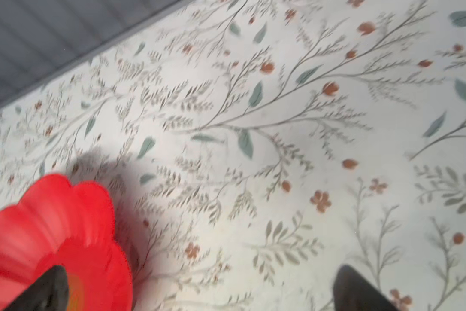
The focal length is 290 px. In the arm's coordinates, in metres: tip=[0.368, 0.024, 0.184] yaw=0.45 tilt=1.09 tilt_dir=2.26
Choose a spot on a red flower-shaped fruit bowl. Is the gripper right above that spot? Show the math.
Red flower-shaped fruit bowl: at (58, 228)
Spot straight below the gripper: (292, 301)
Gap right in the picture ≈ -0.266 m
Gap up in the picture ≈ 0.079 m
Picture right, in the arm's axes = (cos(yaw), sin(yaw)) = (cos(0.45), sin(0.45)) = (0.900, 0.435)
Picture up, in the arm's axes = (-sin(yaw), cos(yaw)) = (-0.435, 0.900)
Move = gap right × picture right + gap up × picture up = -0.266 × (0.900, 0.435) + 0.079 × (-0.435, 0.900) = (-0.274, -0.045) m
New position = tip + move = (0.368, 0.024) + (-0.274, -0.045) = (0.094, -0.021) m
Distance to move = √((-0.274)² + (-0.045)²) = 0.278 m
Lined up (within 0.02 m)? 0.278 ≥ 0.02, so no
